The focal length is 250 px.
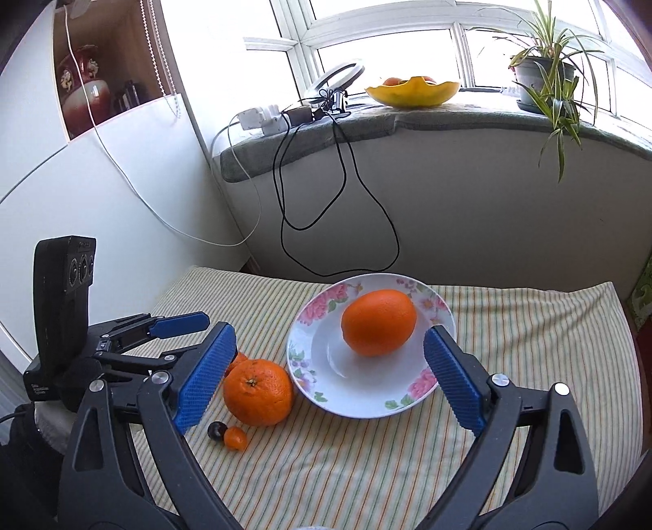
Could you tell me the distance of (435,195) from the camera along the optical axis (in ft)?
1.377

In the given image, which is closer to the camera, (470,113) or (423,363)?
(423,363)

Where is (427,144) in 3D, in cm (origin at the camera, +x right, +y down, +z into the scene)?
(16.7, -19.0, 36.6)

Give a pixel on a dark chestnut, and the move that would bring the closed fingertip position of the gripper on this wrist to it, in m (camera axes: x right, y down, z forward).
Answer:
(216, 430), offset (-0.119, 0.147, 0.072)

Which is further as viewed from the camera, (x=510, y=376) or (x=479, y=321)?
(x=479, y=321)

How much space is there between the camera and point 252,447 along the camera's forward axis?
19.7 cm

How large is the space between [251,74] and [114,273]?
696mm

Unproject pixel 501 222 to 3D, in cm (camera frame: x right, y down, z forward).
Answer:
(33.3, -6.7, 39.3)

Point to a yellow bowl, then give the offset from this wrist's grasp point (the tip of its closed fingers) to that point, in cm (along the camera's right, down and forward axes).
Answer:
[411,92], offset (13.6, -30.8, 20.2)

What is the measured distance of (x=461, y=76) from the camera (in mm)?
755

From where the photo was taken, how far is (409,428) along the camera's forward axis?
0.604ft

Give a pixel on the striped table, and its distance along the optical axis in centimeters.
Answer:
(530,325), 20.9 centimeters

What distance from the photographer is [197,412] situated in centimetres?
6.6

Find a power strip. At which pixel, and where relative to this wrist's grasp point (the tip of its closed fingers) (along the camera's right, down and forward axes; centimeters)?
(260, 116), offset (-14.4, -33.5, 33.0)

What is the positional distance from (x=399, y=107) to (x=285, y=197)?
1.008 ft

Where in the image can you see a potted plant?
[545,78]

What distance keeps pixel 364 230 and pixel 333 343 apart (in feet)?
0.986

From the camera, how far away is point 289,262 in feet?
2.222

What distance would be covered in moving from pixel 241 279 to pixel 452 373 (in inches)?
15.96

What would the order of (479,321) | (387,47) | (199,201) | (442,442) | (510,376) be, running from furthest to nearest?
(387,47)
(199,201)
(479,321)
(510,376)
(442,442)

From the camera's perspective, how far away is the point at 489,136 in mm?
311

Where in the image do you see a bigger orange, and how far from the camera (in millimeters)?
(258, 392), 201 millimeters

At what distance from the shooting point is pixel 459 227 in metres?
0.439
